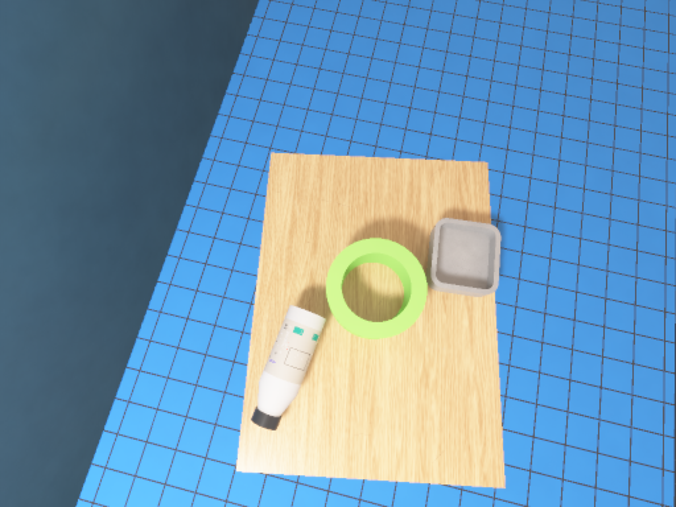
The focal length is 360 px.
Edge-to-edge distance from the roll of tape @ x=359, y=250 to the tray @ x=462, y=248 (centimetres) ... 1.2
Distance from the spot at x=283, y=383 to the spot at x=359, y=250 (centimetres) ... 16.2
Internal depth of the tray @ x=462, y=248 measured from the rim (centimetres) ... 1.9
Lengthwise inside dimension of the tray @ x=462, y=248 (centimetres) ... 7.4
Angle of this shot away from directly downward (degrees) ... 14
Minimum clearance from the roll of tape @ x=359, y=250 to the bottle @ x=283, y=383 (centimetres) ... 1.0
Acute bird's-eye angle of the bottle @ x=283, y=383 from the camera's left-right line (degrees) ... 69
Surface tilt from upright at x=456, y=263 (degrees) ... 90
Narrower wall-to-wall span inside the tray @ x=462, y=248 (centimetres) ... 6.6
